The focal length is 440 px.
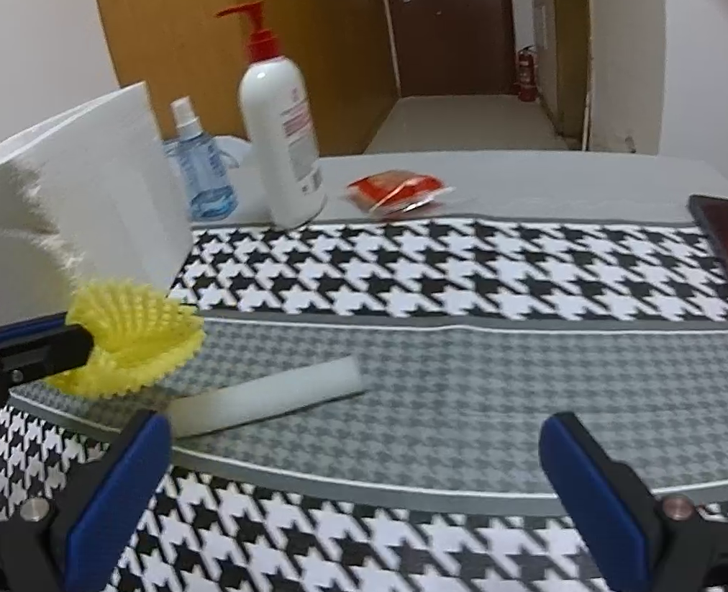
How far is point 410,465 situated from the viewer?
190mm

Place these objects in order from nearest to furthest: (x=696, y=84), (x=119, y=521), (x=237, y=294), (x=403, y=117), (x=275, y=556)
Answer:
(x=119, y=521), (x=275, y=556), (x=237, y=294), (x=696, y=84), (x=403, y=117)

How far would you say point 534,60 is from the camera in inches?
116.78

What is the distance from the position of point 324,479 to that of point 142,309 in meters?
0.112

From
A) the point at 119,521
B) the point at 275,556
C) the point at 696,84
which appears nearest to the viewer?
the point at 119,521

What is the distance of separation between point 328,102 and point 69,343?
207.1 centimetres

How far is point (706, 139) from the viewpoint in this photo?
946 millimetres

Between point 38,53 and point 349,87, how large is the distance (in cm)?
168.5

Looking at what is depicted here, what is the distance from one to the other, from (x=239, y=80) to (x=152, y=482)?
4.834 ft

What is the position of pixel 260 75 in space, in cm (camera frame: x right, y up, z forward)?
(-8.0, 17.2, 30.8)

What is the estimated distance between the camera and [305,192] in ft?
1.220

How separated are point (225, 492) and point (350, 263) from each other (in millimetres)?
189

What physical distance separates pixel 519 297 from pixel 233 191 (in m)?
0.311

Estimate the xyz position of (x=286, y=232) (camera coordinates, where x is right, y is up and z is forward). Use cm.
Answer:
(-6.7, 5.5, 37.7)

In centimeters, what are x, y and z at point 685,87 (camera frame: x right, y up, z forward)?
(90.3, 57.2, 88.2)

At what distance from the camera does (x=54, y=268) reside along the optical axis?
0.697ft

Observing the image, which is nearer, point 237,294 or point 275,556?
point 275,556

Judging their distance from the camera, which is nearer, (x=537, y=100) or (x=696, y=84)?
(x=696, y=84)

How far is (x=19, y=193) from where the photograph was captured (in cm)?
18.2

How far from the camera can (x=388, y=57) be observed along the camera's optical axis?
3230 mm

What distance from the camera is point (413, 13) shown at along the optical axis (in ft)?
10.115

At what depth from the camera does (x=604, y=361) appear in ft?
0.706

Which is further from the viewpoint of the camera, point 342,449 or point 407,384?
point 407,384
